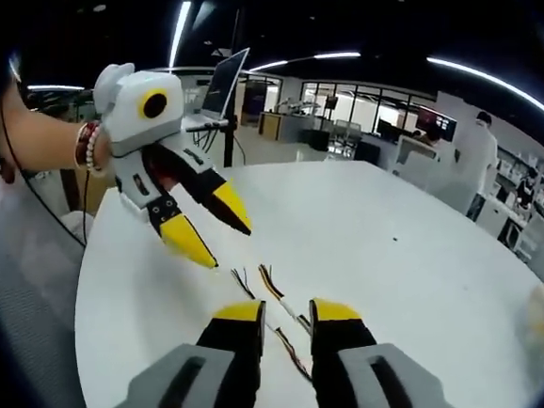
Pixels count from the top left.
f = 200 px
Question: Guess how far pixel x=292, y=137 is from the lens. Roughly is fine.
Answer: The camera is separated from pixel x=292, y=137 by 5.1 m.

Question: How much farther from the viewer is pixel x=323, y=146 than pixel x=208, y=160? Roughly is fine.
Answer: Relative to pixel x=208, y=160, pixel x=323, y=146 is further back by 4.5 m.

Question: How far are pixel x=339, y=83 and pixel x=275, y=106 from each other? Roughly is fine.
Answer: The distance from pixel x=339, y=83 to pixel x=275, y=106 is 2.2 m.

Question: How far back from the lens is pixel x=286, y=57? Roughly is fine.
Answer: Relative to the camera, pixel x=286, y=57 sits at a depth of 4.5 m.

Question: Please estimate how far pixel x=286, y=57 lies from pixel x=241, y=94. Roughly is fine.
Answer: As the crow flies, pixel x=286, y=57 to pixel x=241, y=94 is 1.8 m.

